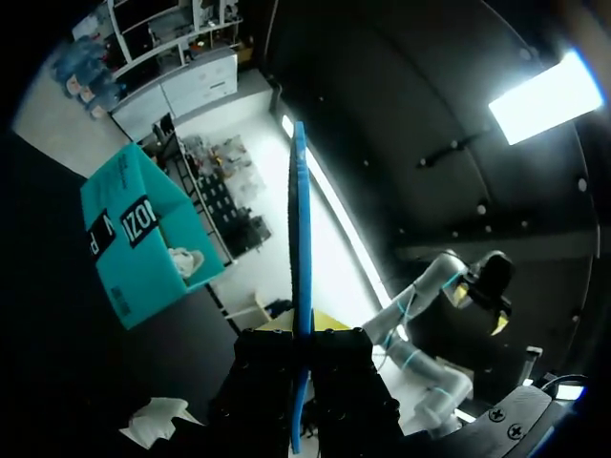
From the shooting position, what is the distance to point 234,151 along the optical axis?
3210mm

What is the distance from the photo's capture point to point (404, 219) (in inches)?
117.45

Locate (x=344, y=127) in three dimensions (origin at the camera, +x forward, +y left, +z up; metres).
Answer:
(3.058, -0.650, 1.821)

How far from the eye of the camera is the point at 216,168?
2.982m

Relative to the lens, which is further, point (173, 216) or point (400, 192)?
point (400, 192)

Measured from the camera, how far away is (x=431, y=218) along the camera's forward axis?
7.994 ft

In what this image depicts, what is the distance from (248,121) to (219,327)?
3816mm

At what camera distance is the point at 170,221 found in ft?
1.916

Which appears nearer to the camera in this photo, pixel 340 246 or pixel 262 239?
pixel 262 239

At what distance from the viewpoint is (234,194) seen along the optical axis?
9.065 ft

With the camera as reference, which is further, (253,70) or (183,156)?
(253,70)

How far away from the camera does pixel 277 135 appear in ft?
11.498

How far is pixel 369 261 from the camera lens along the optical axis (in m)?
3.075

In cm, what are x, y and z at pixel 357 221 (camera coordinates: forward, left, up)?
(326.6, -85.2, 20.3)

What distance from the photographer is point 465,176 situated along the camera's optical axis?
1640 mm

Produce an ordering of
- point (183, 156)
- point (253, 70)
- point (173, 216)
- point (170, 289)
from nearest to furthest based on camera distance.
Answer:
point (170, 289) < point (173, 216) < point (183, 156) < point (253, 70)

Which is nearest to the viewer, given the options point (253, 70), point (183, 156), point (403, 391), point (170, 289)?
point (170, 289)

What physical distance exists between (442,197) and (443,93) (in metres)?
1.276

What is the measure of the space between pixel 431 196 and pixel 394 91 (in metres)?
1.424

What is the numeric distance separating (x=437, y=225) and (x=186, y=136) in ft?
13.908

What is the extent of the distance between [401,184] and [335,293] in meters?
2.084

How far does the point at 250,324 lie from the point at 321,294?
1.276 meters

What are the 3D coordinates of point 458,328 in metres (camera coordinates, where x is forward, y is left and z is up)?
(2.660, -2.861, -1.774)
